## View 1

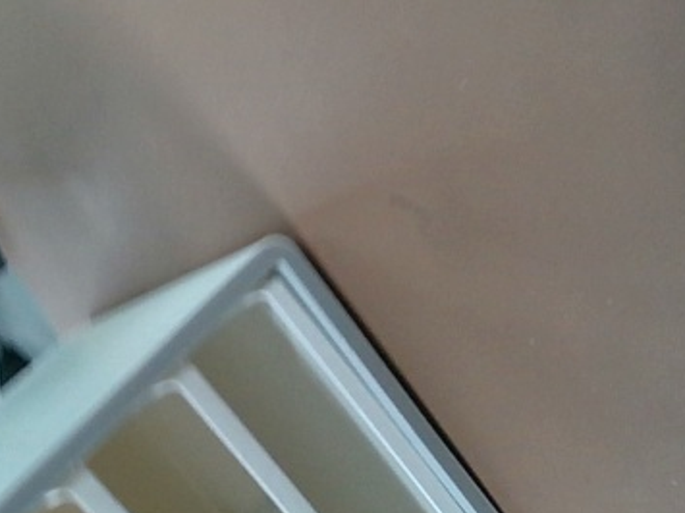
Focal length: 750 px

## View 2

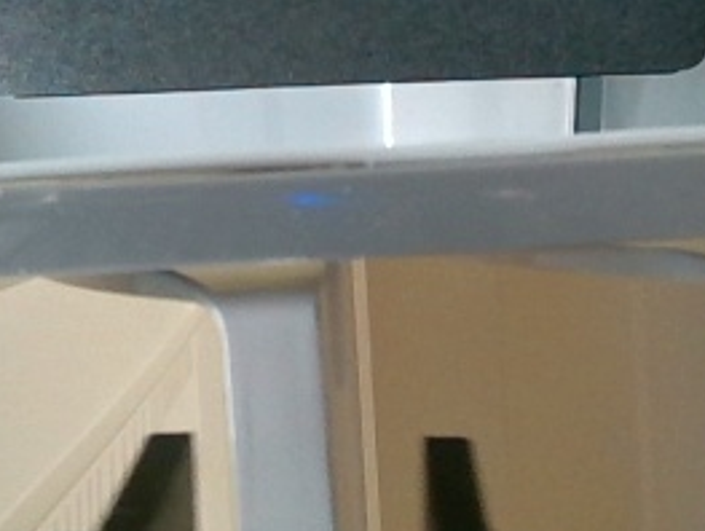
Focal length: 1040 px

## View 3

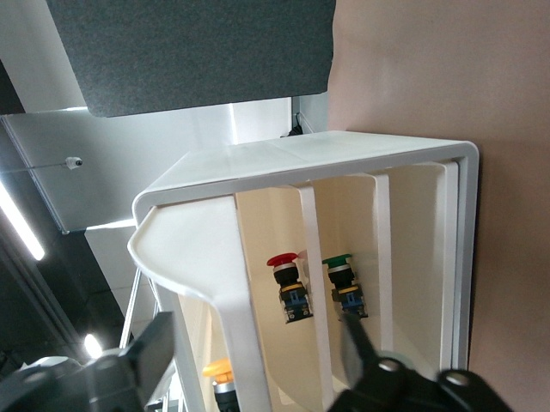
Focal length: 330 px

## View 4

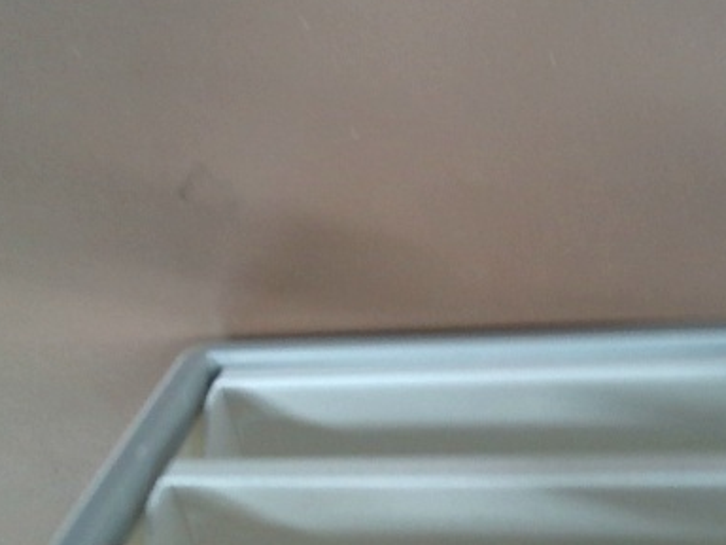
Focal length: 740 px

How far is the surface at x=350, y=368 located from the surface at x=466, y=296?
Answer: ~6.0 cm
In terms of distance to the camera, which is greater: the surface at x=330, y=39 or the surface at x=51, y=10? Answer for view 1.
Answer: My answer is the surface at x=51, y=10.
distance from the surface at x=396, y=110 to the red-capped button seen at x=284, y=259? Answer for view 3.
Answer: Around 23.8 cm, point to point.
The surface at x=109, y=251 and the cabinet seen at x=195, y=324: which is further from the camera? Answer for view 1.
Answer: The surface at x=109, y=251 sits farther back.
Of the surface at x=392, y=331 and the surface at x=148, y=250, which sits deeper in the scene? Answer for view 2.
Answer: The surface at x=392, y=331 lies farther out.
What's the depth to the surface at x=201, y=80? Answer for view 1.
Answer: About 35.1 cm from the camera.
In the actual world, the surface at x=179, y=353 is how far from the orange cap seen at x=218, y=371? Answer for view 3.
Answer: Around 9.2 cm, point to point.
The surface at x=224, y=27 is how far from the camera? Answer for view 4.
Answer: I'd say 29.0 cm.
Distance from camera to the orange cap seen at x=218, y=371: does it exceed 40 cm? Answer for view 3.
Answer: no
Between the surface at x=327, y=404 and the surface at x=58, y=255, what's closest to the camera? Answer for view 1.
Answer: The surface at x=327, y=404 is closer to the camera.
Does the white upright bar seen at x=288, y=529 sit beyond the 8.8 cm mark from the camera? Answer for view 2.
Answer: yes
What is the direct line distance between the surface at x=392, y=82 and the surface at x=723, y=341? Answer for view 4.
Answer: Roughly 17.1 cm.
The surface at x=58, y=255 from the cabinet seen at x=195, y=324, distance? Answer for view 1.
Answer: 32.7 cm
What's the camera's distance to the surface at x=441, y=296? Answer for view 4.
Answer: Close to 32.4 cm.
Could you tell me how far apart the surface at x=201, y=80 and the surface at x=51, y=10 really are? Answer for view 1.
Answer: 11.2 cm
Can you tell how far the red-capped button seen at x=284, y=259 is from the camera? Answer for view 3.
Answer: Depth: 39.5 cm.
